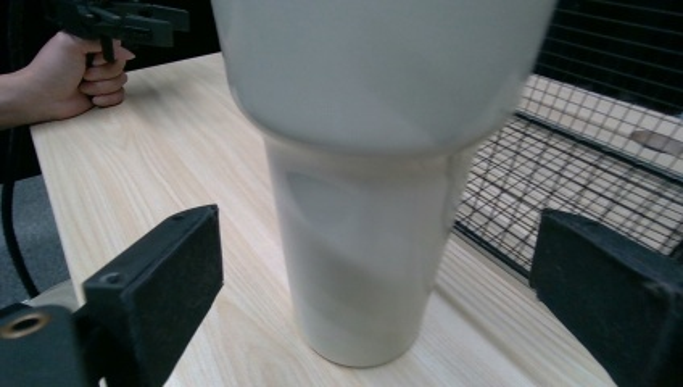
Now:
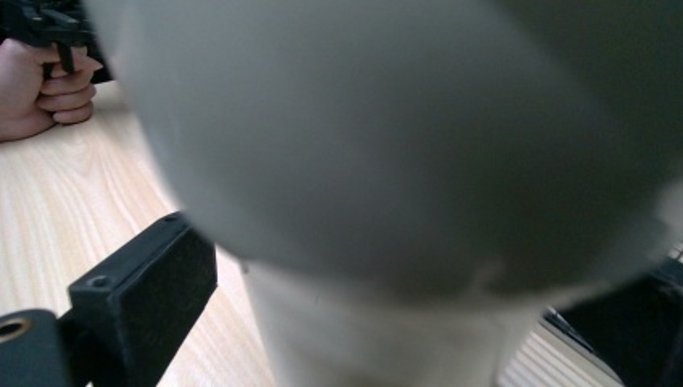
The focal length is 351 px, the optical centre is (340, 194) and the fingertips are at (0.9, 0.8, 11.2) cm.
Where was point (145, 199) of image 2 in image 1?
[175, 168]
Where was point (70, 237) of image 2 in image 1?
[117, 196]
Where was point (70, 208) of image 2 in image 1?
[114, 174]
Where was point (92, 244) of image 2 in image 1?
[137, 201]
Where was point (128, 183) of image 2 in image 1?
[159, 155]
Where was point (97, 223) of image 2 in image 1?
[138, 186]
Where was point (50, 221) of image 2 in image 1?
[101, 184]
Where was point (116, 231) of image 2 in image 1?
[154, 192]
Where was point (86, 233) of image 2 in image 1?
[130, 193]
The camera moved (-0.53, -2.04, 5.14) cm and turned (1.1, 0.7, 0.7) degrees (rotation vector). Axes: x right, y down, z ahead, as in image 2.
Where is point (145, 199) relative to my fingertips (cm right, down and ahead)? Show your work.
Match in image 1: (175, 168)
Lens distortion: small
Without the rotation = (175, 168) rotated by (-1.1, -0.7, -0.7) degrees = (170, 177)
Shift in x = 170 - 145 = 25 px
Pixels from centre = 170 - 340 = -170 px
Depth = (focal length * move right - pixels from centre * move ahead) / shift = (351 * (-0.53) - (-170) * 5.14) / 25 = (-186.03 - (-873.8)) / 25 = 687.77 / 25 = 27.5 cm
Right of the camera = (x - centre x) * depth / focal length = (145 - 340) * 27.5 / 351 = -15.3 cm
Down from the camera = (y - centre y) * depth / focal length = (199 - 194) * 27.5 / 351 = 0.4 cm
From the fingertips = (right, down, depth) - fingertips = (-15.3, 0.4, 27.5) - (0.9, 0.8, 11.2) = (-16.2, -0.4, 16.3) cm
Between the fingers? no
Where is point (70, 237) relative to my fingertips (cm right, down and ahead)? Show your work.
Match in image 1: (117, 196)
Lens distortion: small
Without the rotation = (117, 196) rotated by (-1.1, -0.7, -0.7) degrees = (111, 206)
Shift in x = 111 - 70 = 41 px
Pixels from centre = 111 - 340 = -229 px
Depth = (focal length * move right - pixels from centre * move ahead) / shift = (351 * (-0.53) - (-229) * 5.14) / 41 = (-186.03 - (-1177.06)) / 41 = 991.03 / 41 = 24.2 cm
Right of the camera ~ -18.8 cm
Down from the camera ~ 3.0 cm
From the fingertips = (right, down, depth) - fingertips = (-18.8, 3.0, 24.2) - (0.9, 0.8, 11.2) = (-19.7, 2.2, 13.0) cm
Between the fingers? no
